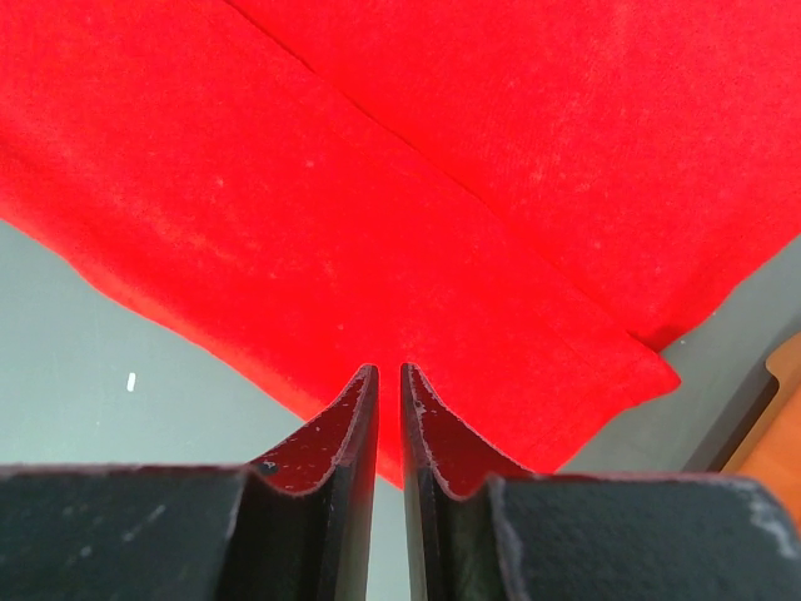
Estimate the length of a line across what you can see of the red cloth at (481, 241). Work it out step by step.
True size ≈ 30.5 cm
Endpoints: (39, 239), (781, 244)
Size in the image = √((781 - 39)² + (244 - 239)²) = 742 px
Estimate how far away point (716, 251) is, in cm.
21.4
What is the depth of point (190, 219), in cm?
18.2
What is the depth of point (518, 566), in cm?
3.2
